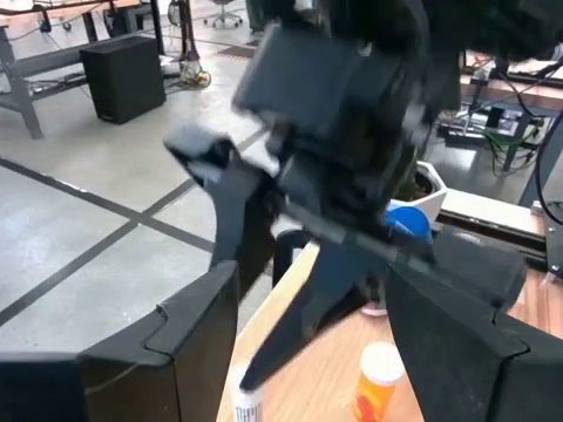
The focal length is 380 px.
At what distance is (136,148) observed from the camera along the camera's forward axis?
285.6cm

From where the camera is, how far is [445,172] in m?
2.44

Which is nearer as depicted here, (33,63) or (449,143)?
(449,143)

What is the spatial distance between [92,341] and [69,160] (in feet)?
5.58

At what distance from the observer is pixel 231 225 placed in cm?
21.1

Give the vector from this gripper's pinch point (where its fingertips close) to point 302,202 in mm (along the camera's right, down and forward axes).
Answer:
(0, -25, 90)

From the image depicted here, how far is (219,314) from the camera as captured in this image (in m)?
0.08

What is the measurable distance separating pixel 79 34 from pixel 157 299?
139.59 inches

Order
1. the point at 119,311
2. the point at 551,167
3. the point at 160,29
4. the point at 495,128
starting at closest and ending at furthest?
the point at 551,167
the point at 119,311
the point at 495,128
the point at 160,29

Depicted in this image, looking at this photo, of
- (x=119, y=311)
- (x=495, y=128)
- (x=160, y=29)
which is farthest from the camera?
(x=160, y=29)

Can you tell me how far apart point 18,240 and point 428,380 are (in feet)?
7.68

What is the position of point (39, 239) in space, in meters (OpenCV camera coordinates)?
(-1.258, 0.150, 1.969)

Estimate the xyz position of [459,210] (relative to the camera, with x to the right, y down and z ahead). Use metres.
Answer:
(0.336, -0.001, 0.712)

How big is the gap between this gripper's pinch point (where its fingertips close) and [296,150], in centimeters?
9.1

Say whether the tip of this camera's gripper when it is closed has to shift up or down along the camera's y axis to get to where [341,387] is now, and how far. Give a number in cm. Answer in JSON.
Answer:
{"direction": "down", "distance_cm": 12.3}

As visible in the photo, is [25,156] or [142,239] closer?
[142,239]

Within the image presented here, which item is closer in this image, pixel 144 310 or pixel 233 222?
pixel 233 222

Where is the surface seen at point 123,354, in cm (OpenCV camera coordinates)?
(-2.4, 2.2, 5.8)

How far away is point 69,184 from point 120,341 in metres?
2.70

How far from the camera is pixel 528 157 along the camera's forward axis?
8.119ft

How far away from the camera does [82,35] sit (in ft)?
13.00

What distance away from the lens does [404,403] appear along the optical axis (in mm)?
271

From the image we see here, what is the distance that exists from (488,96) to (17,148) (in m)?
3.08

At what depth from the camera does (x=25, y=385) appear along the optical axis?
0.03 m

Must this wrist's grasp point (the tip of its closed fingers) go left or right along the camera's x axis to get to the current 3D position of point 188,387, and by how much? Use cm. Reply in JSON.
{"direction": "left", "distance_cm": 2.7}

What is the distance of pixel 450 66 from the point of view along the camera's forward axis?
168 mm

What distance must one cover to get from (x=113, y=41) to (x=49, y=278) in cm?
230.4
